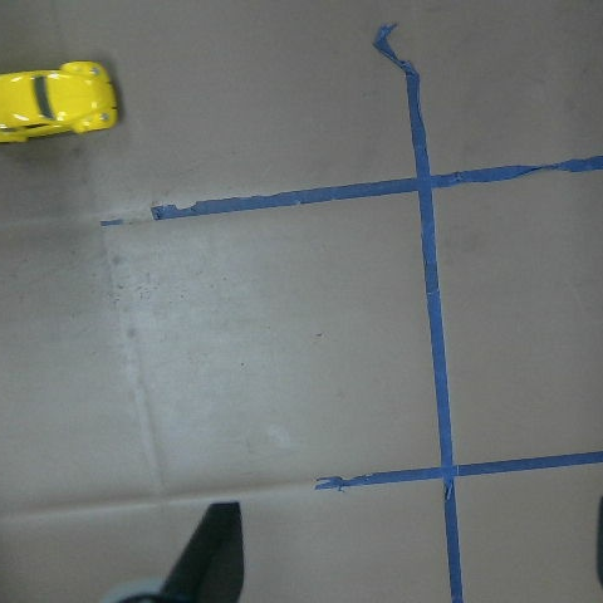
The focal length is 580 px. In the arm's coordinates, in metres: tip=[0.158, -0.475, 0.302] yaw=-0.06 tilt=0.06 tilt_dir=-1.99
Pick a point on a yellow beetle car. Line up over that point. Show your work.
Yellow beetle car: at (14, 107)
Where the gripper would land: (397, 318)
Offset right in the picture: about -0.263 m
Offset up in the picture: about 0.160 m
Picture right, in the arm's axes = (cos(yaw), sin(yaw)) = (cos(-0.06), sin(-0.06)) = (0.998, -0.060)
Picture up, in the arm's axes = (-sin(yaw), cos(yaw)) = (0.060, 0.998)
Move = offset right * picture right + offset up * picture up = -0.263 * (0.998, -0.060) + 0.160 * (0.060, 0.998) = (-0.253, 0.175) m
New position = tip + move = (0.158, -0.475) + (-0.253, 0.175) = (-0.095, -0.300) m
Distance to move = sqrt((-0.253)^2 + 0.175^2) = 0.308 m
Already lined up (within 0.02 m)? 0.308 >= 0.02, so no
